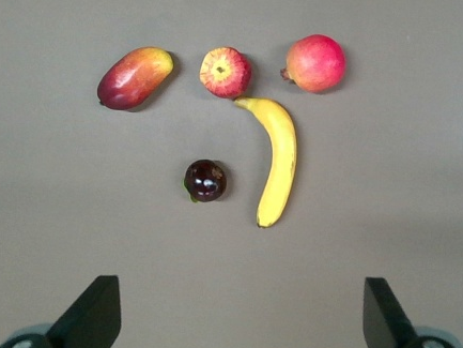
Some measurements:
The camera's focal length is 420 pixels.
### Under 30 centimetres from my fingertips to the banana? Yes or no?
No

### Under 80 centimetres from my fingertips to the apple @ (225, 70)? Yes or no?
Yes

